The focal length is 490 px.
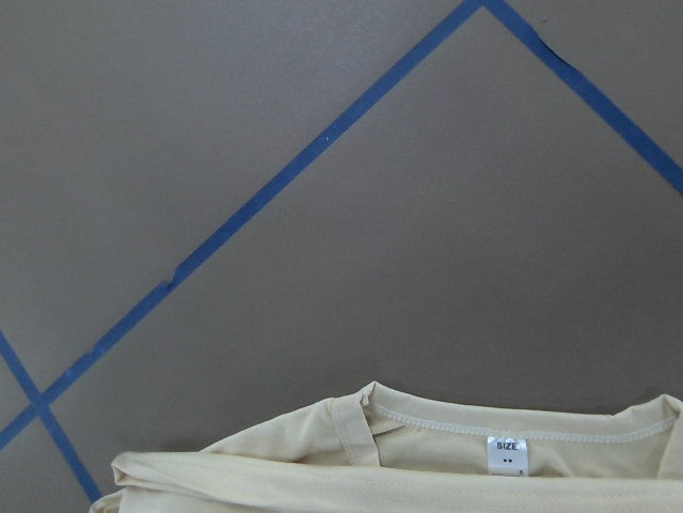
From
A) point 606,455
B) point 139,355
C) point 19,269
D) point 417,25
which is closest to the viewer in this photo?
point 606,455

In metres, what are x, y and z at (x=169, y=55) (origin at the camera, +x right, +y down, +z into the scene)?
(-0.119, -0.137, 0.338)

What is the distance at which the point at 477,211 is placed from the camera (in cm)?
28.2

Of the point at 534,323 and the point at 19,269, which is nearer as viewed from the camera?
the point at 534,323

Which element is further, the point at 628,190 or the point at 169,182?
the point at 169,182

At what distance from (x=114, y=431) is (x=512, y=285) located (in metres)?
0.268

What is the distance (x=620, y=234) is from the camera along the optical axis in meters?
0.263

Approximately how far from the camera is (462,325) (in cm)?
27.9

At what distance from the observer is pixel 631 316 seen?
259mm

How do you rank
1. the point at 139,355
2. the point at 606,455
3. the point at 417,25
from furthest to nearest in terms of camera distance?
1. the point at 139,355
2. the point at 417,25
3. the point at 606,455

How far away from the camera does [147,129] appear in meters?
0.335

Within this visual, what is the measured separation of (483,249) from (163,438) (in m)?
0.231

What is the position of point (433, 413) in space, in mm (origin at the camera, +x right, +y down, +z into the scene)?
(51, 88, 276)

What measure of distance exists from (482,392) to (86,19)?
0.371 metres

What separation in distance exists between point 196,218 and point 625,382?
0.265m

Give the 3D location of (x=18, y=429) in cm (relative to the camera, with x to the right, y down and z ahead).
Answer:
(-22.5, 12.1, 34.1)

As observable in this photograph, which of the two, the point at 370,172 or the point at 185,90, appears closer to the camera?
the point at 370,172

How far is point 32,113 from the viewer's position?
14.18 inches

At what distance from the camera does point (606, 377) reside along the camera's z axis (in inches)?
10.21

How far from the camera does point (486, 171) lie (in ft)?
0.926

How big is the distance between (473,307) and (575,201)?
80 mm

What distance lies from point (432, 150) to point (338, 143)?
0.189ft

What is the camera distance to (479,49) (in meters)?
0.289
